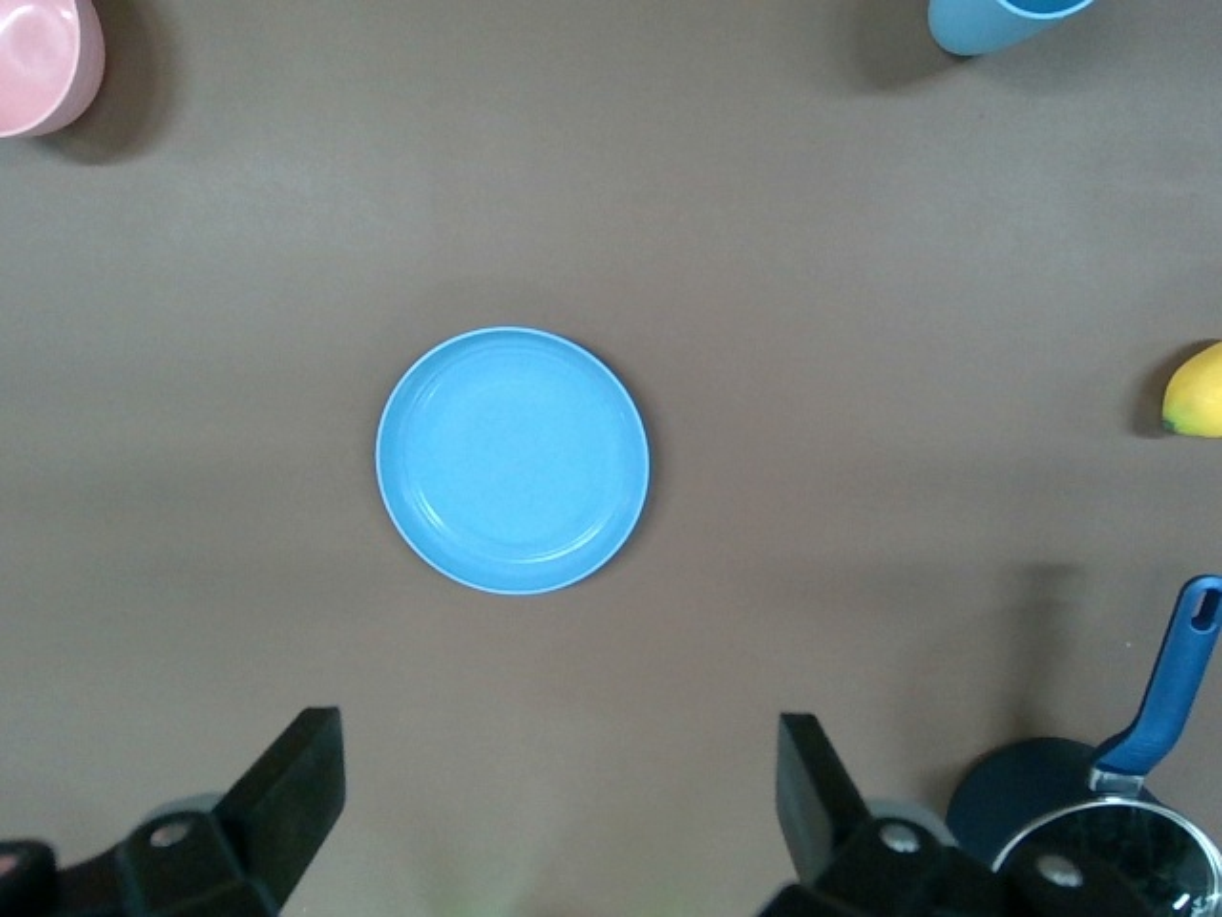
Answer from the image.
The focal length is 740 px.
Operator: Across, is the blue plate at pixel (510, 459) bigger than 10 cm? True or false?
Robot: True
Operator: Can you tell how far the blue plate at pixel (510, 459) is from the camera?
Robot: 55.5 cm
